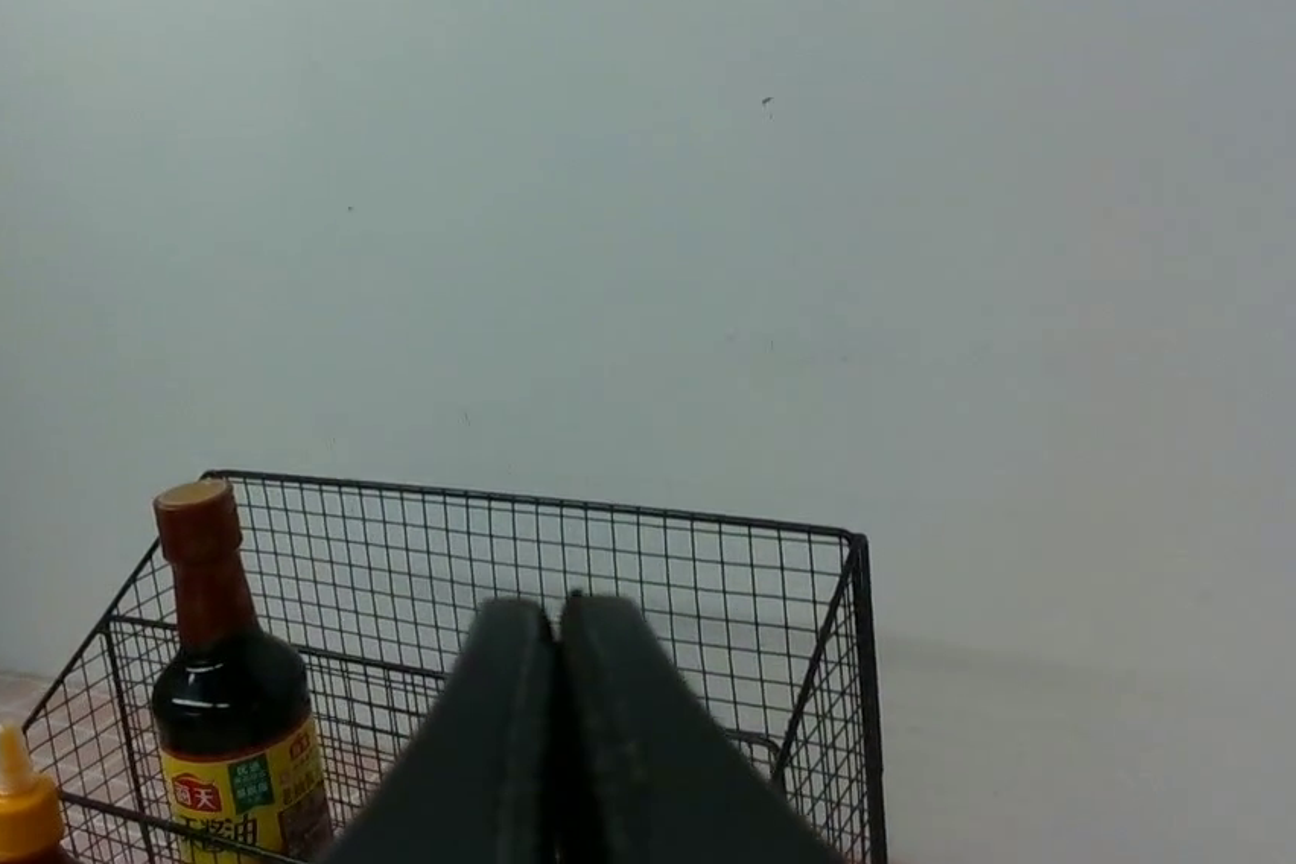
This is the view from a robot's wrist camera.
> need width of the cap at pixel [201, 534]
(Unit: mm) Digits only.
32
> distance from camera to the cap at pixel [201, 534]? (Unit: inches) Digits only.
21.8
